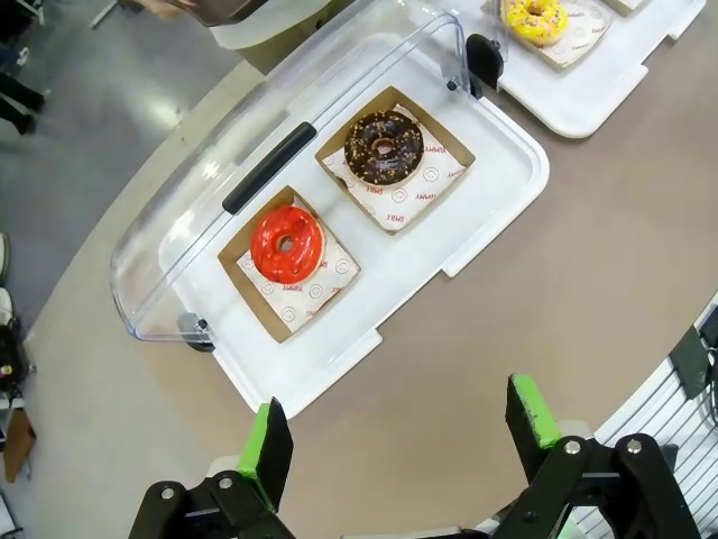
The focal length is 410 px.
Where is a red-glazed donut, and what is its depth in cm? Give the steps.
Location: (287, 240)
Edges: (284, 283), (290, 206)
Apparent size = √((290 − 284)² + (283 − 206)²) = 77 px
Actual size ≈ 9.1 cm
Depth = focal length × actual size ÷ apparent size = 410 × 9.1 ÷ 77 = 48.5 cm
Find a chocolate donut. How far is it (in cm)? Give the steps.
Location: (385, 143)
Edges: (344, 148), (422, 148)
Apparent size = 422 − 344 = 78 px
Actual size ≈ 9.0 cm
Depth = focal length × actual size ÷ apparent size = 410 × 9.0 ÷ 78 = 47.3 cm
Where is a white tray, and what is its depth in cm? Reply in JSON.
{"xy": [295, 371], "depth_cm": 47.6}
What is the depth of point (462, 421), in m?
0.431
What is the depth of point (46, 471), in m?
1.770
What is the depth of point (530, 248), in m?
0.431
